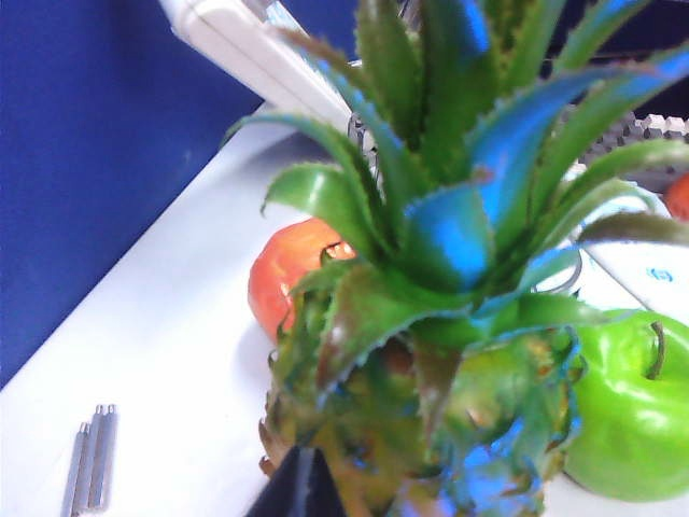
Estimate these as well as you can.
<question>Which is closer to the camera if you compare pixel <529, 262> and pixel <655, 103>?
A: pixel <529, 262>
B: pixel <655, 103></question>
<answer>A</answer>
<question>Is pixel <186, 472> at a shallower depth than pixel <463, 347>?
A: Yes
B: No</question>
<answer>B</answer>
<question>Which one is deeper in the image, pixel <57, 477> or pixel <144, 337>?
A: pixel <144, 337>
B: pixel <57, 477></question>
<answer>A</answer>
<question>Quick check: how far is pixel <186, 472> from pixel <57, 477>?
A: 2.1 inches
B: 3.7 inches</question>
<answer>A</answer>
<question>Roughly how far is pixel <655, 103> from pixel <529, 262> in the actual scene?
A: 20.9 inches
B: 10.8 inches
C: 5.6 inches
D: 40.4 inches</question>
<answer>A</answer>
<question>Please tell me the depth of pixel <86, 255> as seen from the camera.
A: 24.0 inches
B: 11.1 inches</question>
<answer>B</answer>
